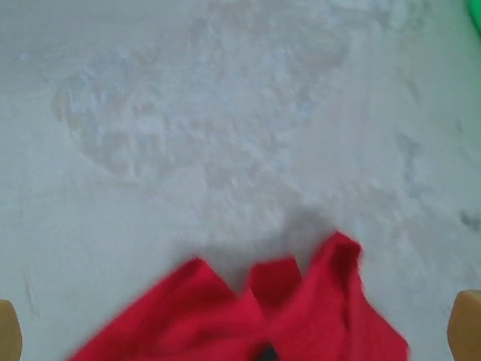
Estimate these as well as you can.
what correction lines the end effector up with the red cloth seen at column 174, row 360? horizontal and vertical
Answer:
Left 3 cm; down 12 cm.
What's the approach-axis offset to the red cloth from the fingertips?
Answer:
8 cm.
